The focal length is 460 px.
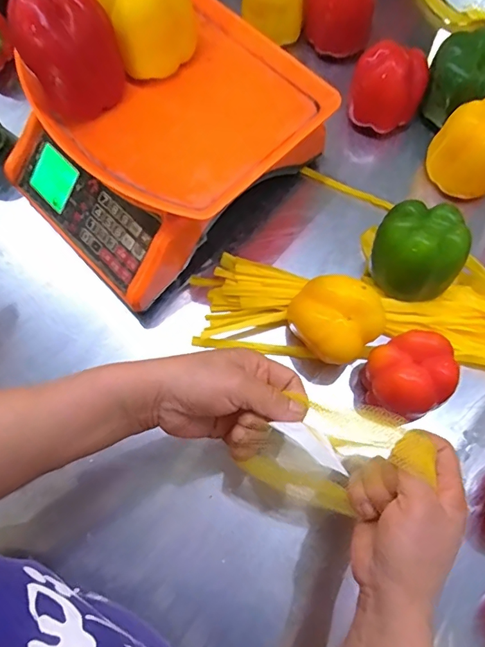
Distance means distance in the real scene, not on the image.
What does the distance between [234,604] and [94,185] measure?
17.40 inches

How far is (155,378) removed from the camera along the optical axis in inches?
13.29

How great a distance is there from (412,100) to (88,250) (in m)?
0.414

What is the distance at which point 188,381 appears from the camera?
33.5 centimetres

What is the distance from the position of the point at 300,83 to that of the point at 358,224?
0.546ft

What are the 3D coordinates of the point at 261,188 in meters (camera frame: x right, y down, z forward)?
(0.023, -0.165, 0.574)

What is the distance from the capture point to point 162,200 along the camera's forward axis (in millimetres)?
419

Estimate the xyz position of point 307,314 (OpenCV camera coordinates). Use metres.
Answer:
(0.060, -0.007, 0.427)

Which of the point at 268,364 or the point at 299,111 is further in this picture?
the point at 299,111

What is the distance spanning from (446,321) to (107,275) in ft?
1.200

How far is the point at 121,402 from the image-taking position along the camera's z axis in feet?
1.107

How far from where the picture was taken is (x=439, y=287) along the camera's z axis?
1.516ft

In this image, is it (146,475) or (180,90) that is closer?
(180,90)

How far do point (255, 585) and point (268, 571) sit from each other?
17 millimetres

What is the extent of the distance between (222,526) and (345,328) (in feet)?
0.743

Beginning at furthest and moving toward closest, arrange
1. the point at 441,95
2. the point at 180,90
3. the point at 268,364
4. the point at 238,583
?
the point at 441,95
the point at 180,90
the point at 238,583
the point at 268,364

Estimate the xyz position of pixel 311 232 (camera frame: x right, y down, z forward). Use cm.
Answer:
(8.1, -10.7, 54.7)

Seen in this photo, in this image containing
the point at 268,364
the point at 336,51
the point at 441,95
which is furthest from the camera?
the point at 336,51

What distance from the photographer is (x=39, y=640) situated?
0.214 metres

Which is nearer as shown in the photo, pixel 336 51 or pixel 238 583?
pixel 238 583

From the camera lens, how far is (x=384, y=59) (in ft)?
1.715

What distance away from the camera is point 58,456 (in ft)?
1.110

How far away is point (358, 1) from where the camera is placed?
22.64 inches
